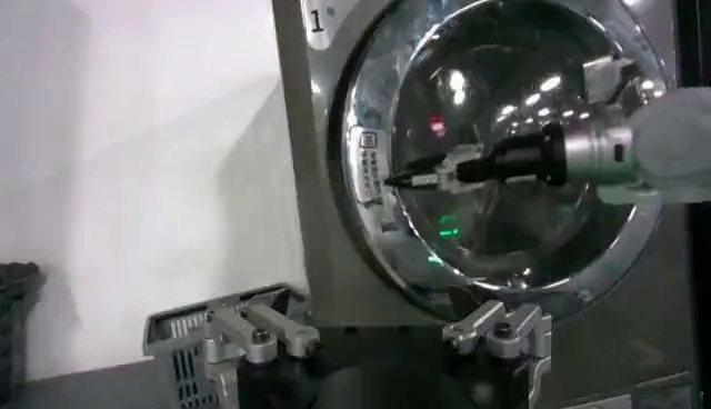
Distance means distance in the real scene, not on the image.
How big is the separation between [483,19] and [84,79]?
127.1 centimetres

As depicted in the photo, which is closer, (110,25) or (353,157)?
(353,157)

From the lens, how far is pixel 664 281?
0.636m

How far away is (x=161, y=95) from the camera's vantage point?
4.016 feet

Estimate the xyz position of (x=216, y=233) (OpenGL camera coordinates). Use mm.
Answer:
(-488, -86, -1273)

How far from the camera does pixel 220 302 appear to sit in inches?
44.28

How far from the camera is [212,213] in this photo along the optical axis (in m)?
1.268

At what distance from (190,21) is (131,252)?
0.807m

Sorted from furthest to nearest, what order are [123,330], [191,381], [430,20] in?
1. [123,330]
2. [191,381]
3. [430,20]

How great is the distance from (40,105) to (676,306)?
5.716ft

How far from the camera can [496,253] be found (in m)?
0.543

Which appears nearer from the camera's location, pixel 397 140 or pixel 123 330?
pixel 397 140

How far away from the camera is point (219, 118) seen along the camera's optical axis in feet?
4.116

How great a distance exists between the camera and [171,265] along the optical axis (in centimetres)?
126.1

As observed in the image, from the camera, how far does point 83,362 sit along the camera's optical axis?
4.090ft

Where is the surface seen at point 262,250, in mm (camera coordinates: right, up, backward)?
(-329, -145, -1289)

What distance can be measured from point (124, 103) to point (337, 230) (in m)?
1.058

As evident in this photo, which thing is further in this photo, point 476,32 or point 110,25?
point 110,25

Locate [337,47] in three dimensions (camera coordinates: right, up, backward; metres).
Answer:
(-0.028, 0.238, -0.538)

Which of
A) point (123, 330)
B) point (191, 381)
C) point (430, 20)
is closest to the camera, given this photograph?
point (430, 20)

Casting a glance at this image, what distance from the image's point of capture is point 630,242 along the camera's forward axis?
52.8 centimetres

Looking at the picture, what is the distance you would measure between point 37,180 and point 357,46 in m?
1.233

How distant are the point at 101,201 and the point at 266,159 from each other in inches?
22.10
